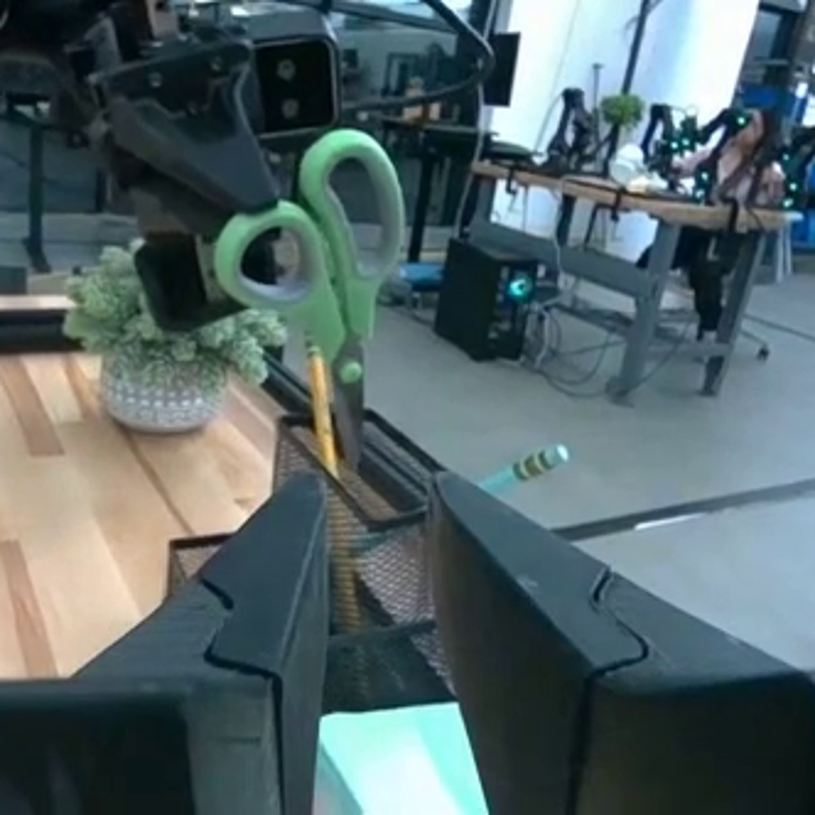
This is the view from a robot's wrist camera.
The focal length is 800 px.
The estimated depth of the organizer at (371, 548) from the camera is 13.1 inches.
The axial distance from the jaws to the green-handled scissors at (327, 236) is 7.4 inches.
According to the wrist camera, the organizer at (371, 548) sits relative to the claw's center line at 5.2 inches down.
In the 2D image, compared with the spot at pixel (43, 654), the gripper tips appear higher.
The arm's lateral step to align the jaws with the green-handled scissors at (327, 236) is 0.3 inches left.
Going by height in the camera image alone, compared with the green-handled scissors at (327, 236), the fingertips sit lower.
